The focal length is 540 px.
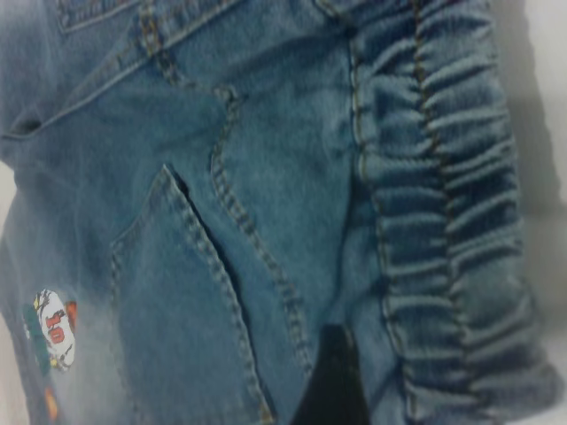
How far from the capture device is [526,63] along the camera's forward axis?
0.409 feet

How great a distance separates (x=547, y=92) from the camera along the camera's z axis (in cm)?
12.2
